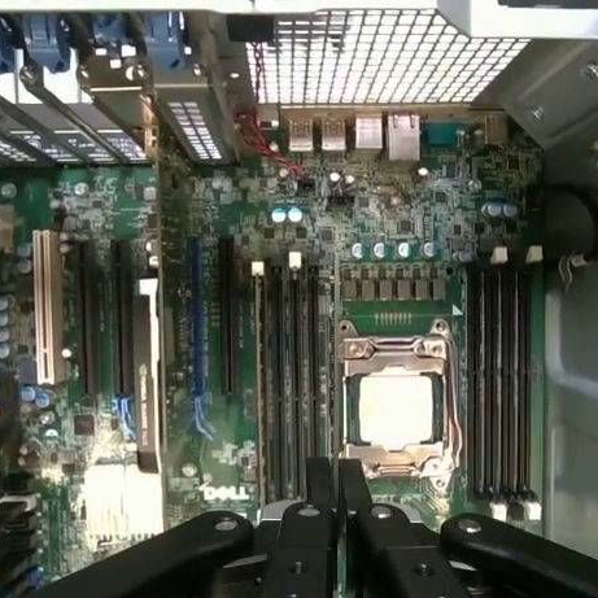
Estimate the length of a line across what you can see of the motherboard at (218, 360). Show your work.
True size ≈ 31.6 cm
Edge pixels: (6, 370), (543, 347)
Apparent size = √((543 − 6)² + (370 − 347)²) = 537 px
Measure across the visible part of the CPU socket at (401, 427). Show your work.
True size ≈ 8.1 cm
Edge pixels: (398, 338), (404, 475)
Apparent size = √((404 − 398)² + (475 − 338)²) = 137 px
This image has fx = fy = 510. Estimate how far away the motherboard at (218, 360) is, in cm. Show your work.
Depth = focal length × true size / apparent size = 510 × 31.6 / 537 = 30.0 cm
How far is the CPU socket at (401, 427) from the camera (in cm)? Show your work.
Depth = focal length × true size / apparent size = 510 × 8.1 / 137 = 30.2 cm
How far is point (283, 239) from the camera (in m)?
0.30
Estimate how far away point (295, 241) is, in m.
0.30
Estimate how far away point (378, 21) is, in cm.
17.7
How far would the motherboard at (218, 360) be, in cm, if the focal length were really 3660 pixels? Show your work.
Depth = focal length × true size / apparent size = 3660 × 31.6 / 537 = 215.4 cm
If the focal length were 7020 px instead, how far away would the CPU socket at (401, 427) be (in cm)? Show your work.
Depth = focal length × true size / apparent size = 7020 × 8.1 / 137 = 415.1 cm
